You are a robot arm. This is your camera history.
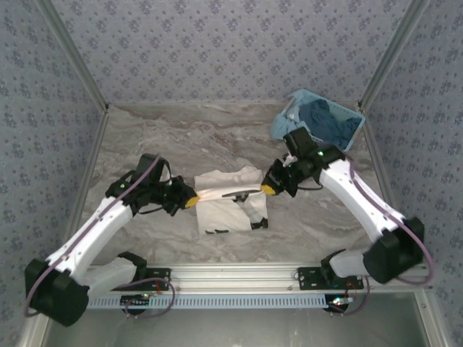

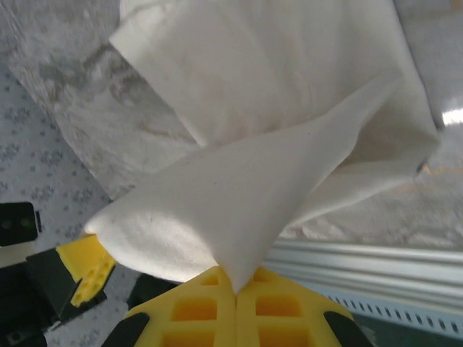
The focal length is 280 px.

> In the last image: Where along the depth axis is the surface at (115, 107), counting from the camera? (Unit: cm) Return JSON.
{"estimate_cm": 43.2}
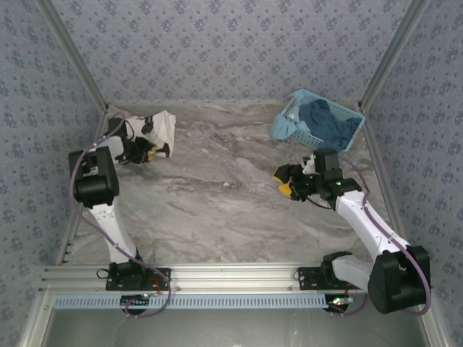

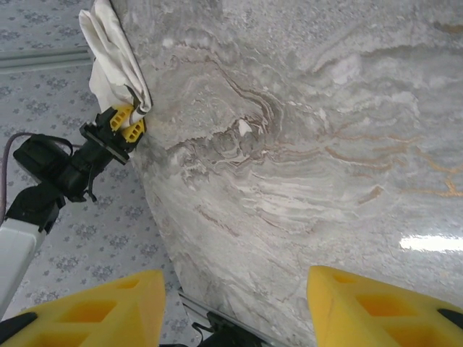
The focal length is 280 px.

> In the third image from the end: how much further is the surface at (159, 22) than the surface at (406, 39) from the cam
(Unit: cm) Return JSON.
{"estimate_cm": 10.5}
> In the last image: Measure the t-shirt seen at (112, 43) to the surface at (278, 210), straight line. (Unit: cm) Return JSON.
{"estimate_cm": 43.5}
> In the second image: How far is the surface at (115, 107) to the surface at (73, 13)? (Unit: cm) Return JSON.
{"estimate_cm": 12.9}
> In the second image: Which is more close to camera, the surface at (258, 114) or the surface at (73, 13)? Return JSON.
{"estimate": "surface at (258, 114)"}
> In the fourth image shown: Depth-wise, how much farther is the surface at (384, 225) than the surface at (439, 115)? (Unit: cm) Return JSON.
{"estimate_cm": 5.1}
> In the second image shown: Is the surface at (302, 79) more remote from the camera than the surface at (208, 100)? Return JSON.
{"estimate": false}
